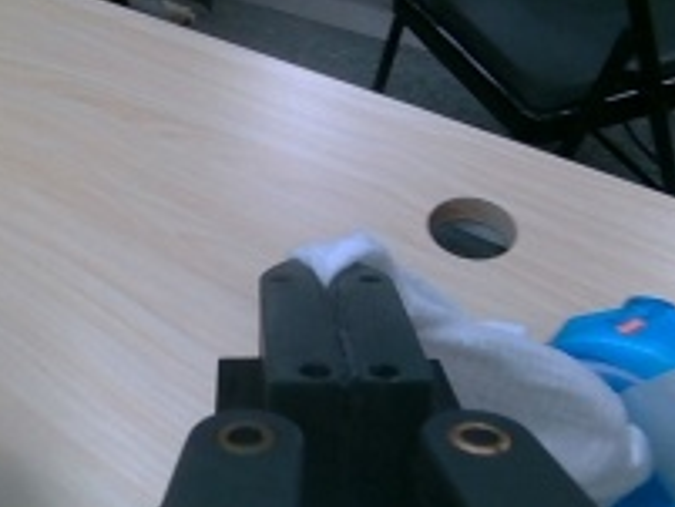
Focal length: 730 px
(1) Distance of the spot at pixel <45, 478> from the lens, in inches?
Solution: 12.2 inches or so.
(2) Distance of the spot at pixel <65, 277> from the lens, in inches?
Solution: 15.4 inches or so.
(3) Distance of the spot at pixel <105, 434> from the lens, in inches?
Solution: 12.8 inches or so.
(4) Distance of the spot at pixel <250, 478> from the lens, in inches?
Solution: 2.5 inches or so.
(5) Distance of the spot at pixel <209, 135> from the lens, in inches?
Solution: 18.7 inches or so.
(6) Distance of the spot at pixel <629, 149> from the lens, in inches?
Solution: 59.9 inches or so.
